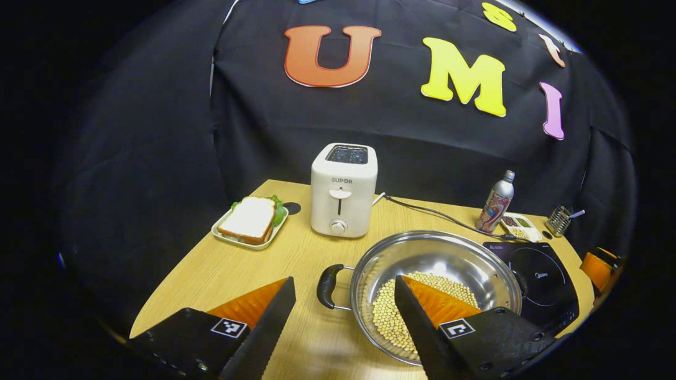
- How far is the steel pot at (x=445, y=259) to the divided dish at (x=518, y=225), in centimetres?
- 35.5 cm
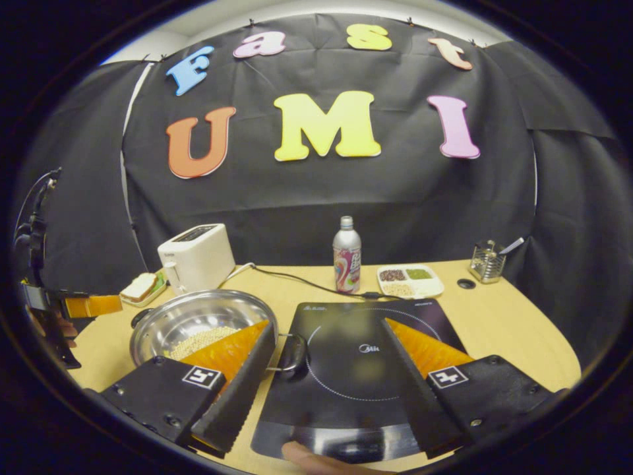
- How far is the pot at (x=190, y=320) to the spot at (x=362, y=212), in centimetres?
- 61.8 cm
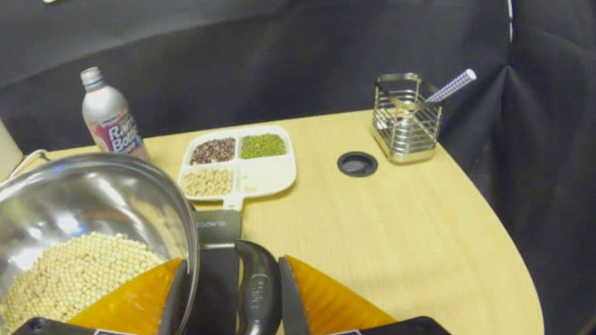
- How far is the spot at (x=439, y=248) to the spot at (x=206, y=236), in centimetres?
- 23.3 cm
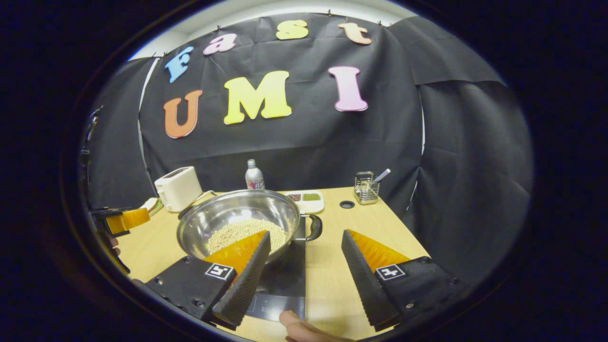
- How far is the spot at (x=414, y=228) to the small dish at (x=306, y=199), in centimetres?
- 74.7 cm
